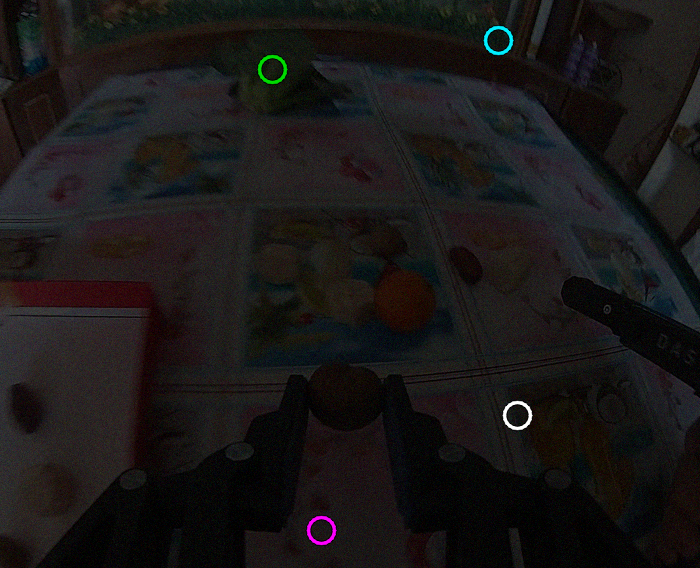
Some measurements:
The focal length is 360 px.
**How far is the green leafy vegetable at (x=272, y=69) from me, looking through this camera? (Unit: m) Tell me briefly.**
It's roughly 0.326 metres from the lens.

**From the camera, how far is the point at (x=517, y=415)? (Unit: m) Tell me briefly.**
Close to 0.173 metres.

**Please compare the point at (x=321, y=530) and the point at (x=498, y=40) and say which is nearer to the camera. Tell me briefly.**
Should be the point at (x=321, y=530).

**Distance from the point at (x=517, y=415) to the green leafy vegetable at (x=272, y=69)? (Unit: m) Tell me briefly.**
Roughly 0.385 metres in a straight line.

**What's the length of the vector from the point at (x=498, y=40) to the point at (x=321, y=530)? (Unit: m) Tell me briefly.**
About 1.554 metres apart.

